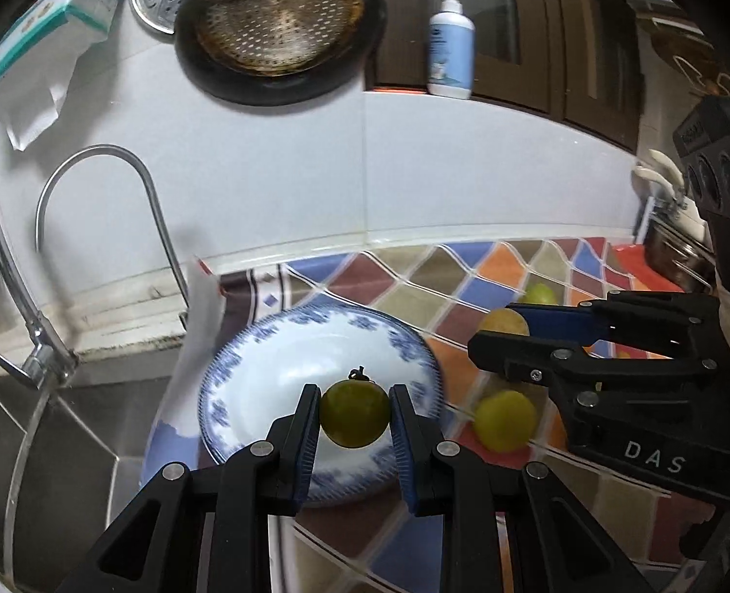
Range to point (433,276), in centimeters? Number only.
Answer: 40.5
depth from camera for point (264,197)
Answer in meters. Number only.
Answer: 0.335
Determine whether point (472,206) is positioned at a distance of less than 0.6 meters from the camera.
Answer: yes
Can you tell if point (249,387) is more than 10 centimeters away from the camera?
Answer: yes
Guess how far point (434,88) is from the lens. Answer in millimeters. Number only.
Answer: 327
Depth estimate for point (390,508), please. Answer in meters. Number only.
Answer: 0.169
